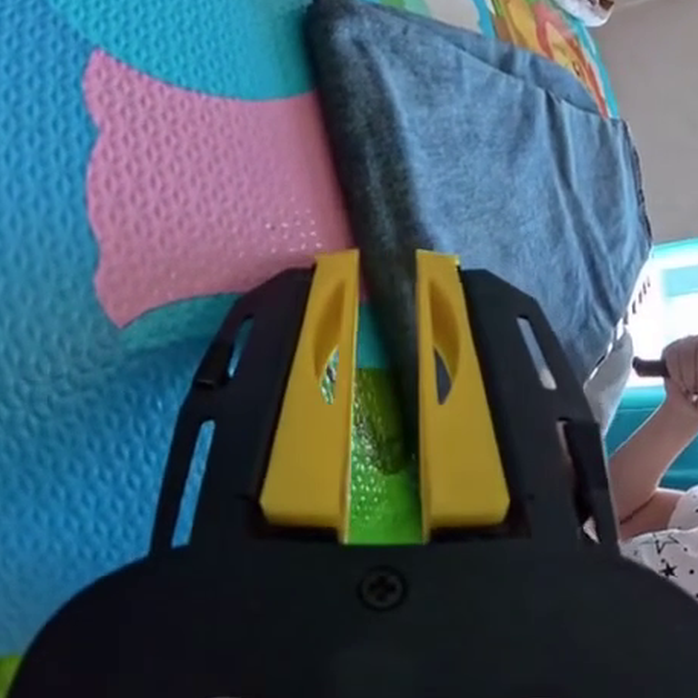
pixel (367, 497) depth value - 25 cm
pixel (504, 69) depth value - 37 cm
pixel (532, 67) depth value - 40 cm
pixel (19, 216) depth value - 12 cm
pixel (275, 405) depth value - 8 cm
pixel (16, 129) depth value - 12 cm
